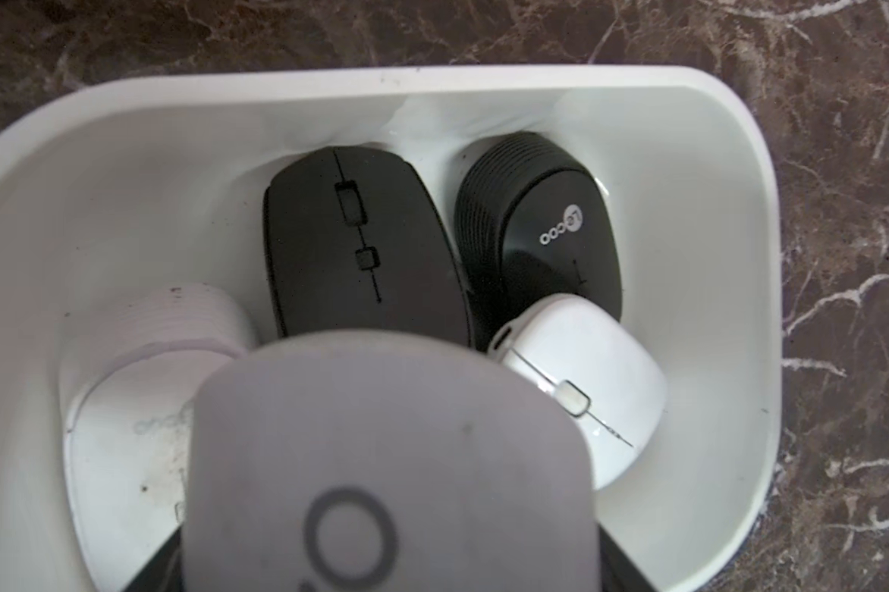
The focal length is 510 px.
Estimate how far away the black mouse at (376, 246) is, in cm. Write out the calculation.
True span ≈ 5.5 cm
Endpoints: (266, 250), (449, 245)
Span in pixels = √((449 − 266)² + (250 − 245)²) = 183 px
Depth = focal length × true span / span in pixels = 510 × 5.5 / 183 = 15.3 cm
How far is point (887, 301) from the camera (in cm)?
32.6
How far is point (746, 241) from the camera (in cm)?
18.0
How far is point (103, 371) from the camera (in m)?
0.136
